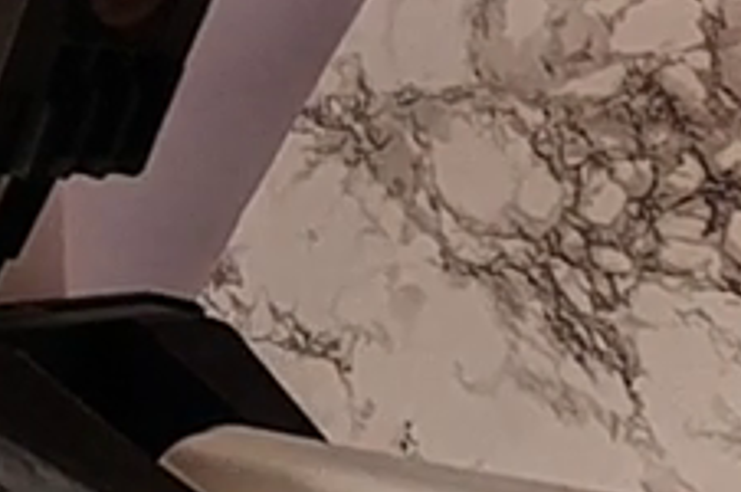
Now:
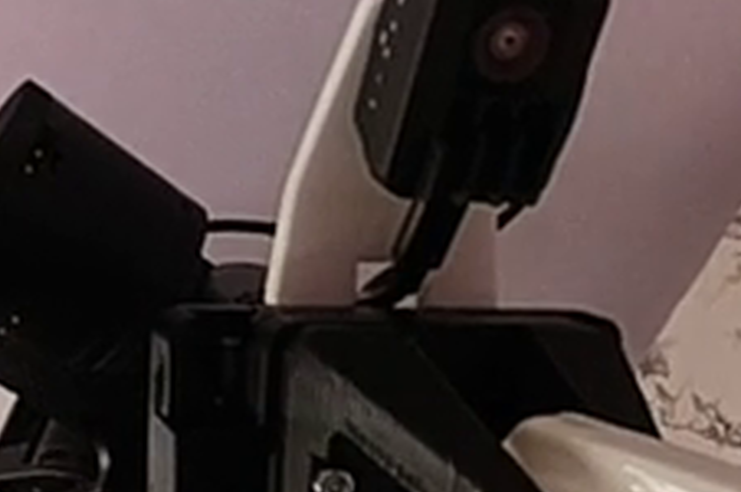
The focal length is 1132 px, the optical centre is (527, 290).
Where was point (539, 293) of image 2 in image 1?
[101, 206]
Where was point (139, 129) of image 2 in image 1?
out of view
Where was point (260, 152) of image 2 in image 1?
out of view
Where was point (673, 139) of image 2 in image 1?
[233, 30]
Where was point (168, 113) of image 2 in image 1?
out of view
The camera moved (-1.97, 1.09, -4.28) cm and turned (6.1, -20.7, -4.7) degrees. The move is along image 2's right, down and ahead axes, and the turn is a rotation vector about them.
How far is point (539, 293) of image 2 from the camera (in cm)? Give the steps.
Match in image 1: (101, 206)
Lens distortion: too large to triangulate
Depth ~ 84.3 cm
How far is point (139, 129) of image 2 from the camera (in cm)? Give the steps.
Match in image 1: out of view, so can't triangulate
Depth ~ 72.9 cm
